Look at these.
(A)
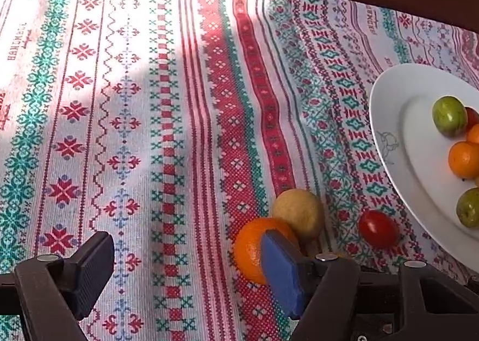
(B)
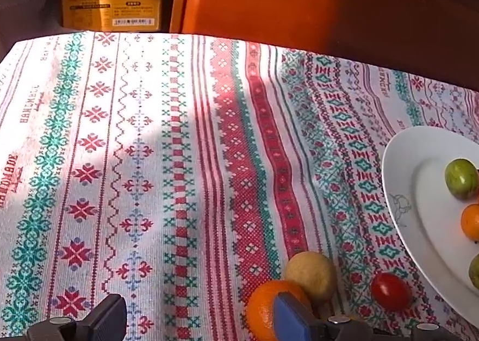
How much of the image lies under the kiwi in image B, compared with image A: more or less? less
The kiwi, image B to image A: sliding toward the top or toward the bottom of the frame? toward the top
